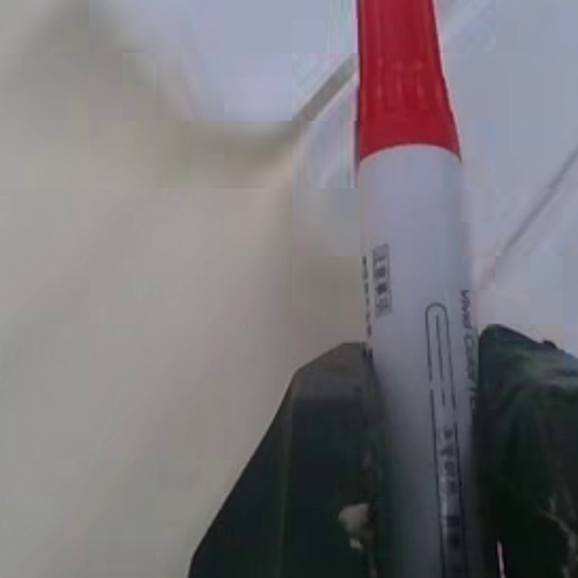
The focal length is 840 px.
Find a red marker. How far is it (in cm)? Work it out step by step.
Position in the image: (413, 314)
Edges: (375, 375), (474, 370)
Apparent size = sqrt((474 - 375)^2 + (375 - 370)^2) = 99 px
Physical size ≈ 1.1 cm
Depth = focal length * physical size / apparent size = 840 * 1.1 / 99 = 9.3 cm
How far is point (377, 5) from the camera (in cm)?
11.6
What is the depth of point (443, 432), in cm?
8.8
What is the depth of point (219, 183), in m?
0.189
